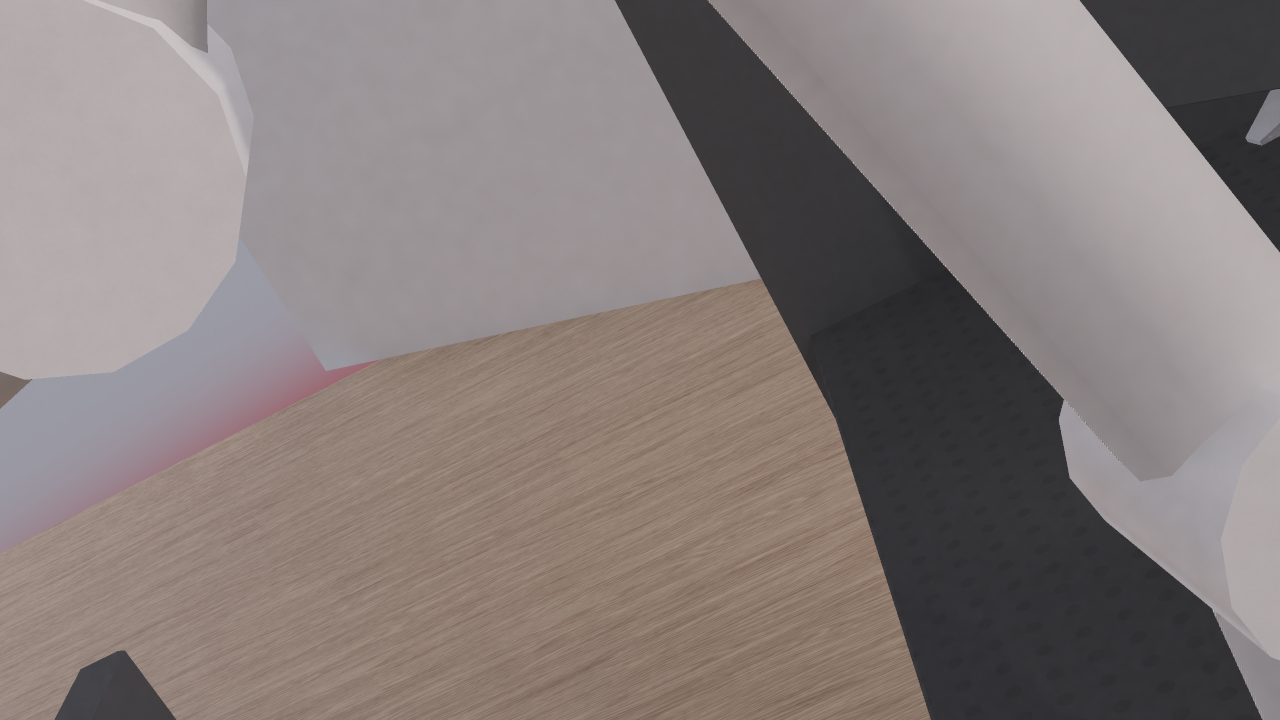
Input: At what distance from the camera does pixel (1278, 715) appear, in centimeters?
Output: 43.5
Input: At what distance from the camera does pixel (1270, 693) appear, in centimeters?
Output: 43.2
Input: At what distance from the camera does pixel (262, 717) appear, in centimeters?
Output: 329.1
